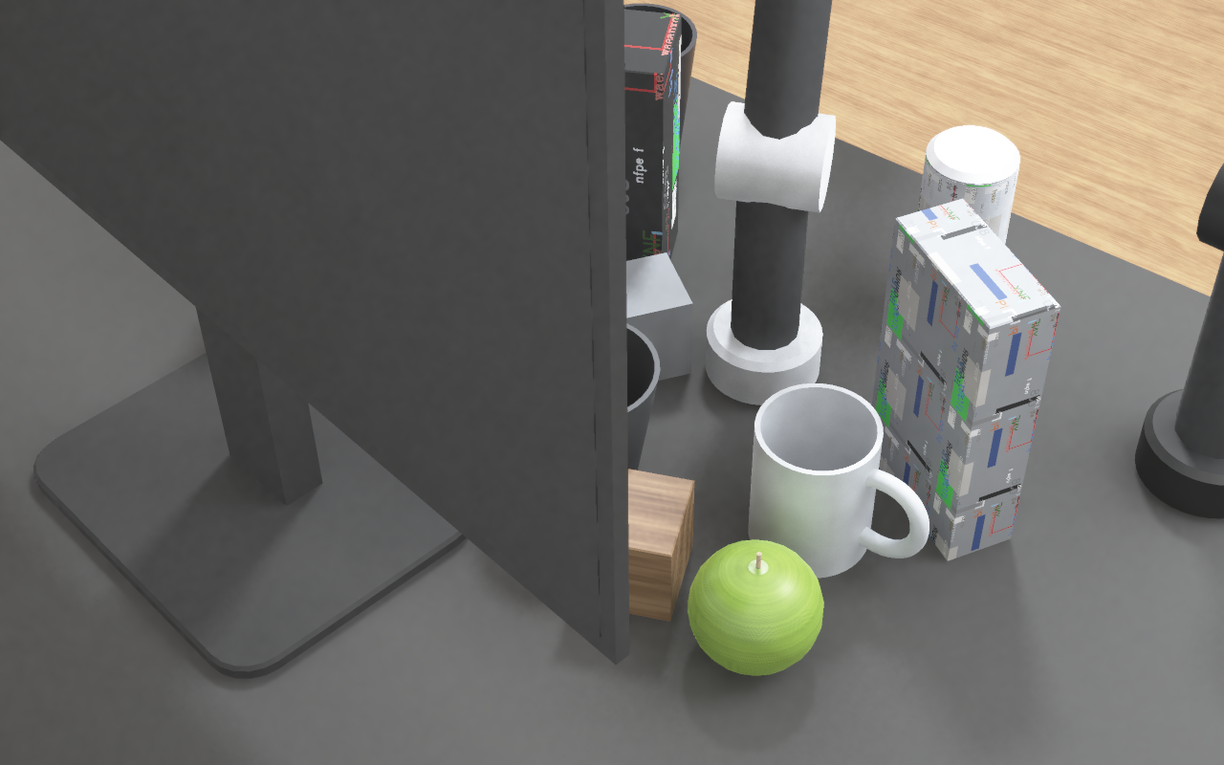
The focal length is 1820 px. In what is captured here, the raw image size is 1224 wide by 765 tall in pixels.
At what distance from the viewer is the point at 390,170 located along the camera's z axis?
69.5cm

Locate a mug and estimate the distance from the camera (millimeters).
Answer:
(828, 499), 938 millimeters

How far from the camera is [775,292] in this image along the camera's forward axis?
1028 millimetres

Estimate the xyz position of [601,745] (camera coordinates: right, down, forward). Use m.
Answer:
(-0.005, 0.181, 0.907)

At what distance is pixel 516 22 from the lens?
579 mm

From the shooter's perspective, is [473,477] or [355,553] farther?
[355,553]

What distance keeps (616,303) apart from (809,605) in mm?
326

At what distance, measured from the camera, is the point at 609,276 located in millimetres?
615

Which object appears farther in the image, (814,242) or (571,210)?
(814,242)

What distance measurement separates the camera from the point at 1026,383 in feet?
2.986

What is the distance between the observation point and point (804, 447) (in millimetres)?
1003

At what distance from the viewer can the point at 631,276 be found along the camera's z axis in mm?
1075

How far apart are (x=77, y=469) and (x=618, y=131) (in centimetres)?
56.4

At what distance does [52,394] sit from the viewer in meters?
1.091

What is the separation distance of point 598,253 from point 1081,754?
0.436 metres

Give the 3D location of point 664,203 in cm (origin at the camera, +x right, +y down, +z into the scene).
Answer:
(3.2, -10.9, 110.4)

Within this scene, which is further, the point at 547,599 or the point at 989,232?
the point at 989,232

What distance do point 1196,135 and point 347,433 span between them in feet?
6.245
